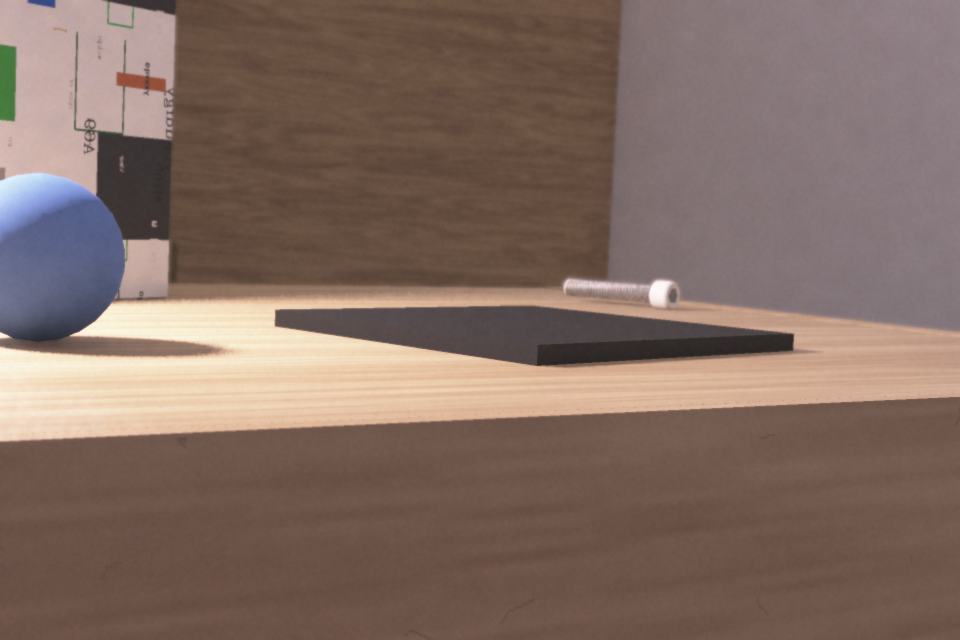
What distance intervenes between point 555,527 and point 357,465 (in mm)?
34

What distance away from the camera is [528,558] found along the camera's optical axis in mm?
196

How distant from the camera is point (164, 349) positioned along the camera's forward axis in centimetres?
26.1

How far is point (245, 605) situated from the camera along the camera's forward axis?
6.84 inches

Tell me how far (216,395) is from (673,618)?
0.076 meters

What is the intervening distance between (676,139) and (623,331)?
155.76 inches

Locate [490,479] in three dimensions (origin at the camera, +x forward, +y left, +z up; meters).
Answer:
(0.192, -0.001, -0.022)

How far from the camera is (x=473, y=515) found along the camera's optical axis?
0.626 ft

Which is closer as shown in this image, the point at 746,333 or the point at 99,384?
the point at 99,384

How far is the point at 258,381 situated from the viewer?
0.721 ft

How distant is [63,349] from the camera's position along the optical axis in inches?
9.97

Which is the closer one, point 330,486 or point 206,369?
point 330,486

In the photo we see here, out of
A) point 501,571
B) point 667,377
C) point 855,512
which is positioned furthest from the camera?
point 667,377

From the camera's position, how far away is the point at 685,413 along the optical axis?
20.9 centimetres

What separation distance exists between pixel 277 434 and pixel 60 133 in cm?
21.1

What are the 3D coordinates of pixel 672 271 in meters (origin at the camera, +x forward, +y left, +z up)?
(4.199, -0.577, 0.145)

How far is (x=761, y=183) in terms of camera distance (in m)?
3.907
